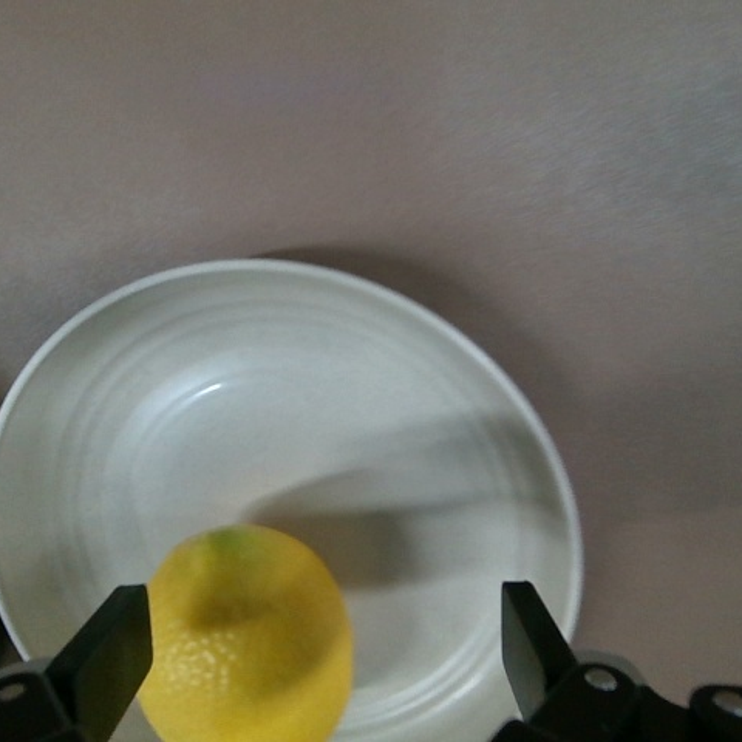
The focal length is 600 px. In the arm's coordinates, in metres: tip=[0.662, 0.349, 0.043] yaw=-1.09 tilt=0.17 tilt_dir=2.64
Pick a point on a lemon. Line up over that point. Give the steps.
Lemon: at (251, 633)
Going straight down, the gripper lands at: (349, 527)
Gap right in the image ≈ -0.018 m
Gap up in the image ≈ -0.007 m
Image right, in the arm's axes = (cos(yaw), sin(yaw)) = (cos(-1.09), sin(-1.09)) = (0.462, -0.887)
Image up, in the arm's axes = (-sin(yaw), cos(yaw)) = (0.887, 0.462)
Move = gap right * image right + gap up * image up = -0.018 * (0.462, -0.887) + (-0.007) * (0.887, 0.462) = (-0.015, 0.013) m
New position = tip + move = (0.662, 0.349) + (-0.015, 0.013) = (0.647, 0.362) m
Length of the move = sqrt((-0.015)^2 + 0.013^2) = 0.01985 m
Lined up before moving (within 0.02 m)? 0.01985 < 0.02, so yes
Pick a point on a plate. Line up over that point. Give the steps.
Plate: at (292, 398)
Going straight down, the gripper lands at: (349, 527)
Gap right in the image ≈ -0.018 m
Gap up in the image ≈ 0.044 m
Image right, in the arm's axes = (cos(yaw), sin(yaw)) = (cos(-1.09), sin(-1.09)) = (0.462, -0.887)
Image up, in the arm's axes = (-sin(yaw), cos(yaw)) = (0.887, 0.462)
Move = gap right * image right + gap up * image up = -0.018 * (0.462, -0.887) + 0.044 * (0.887, 0.462) = (0.031, 0.036) m
New position = tip + move = (0.662, 0.349) + (0.031, 0.036) = (0.693, 0.385) m
Length of the move = sqrt(0.031^2 + 0.036^2) = 0.048 m
Lined up before moving (within 0.02 m)? 0.048 >= 0.02, so no
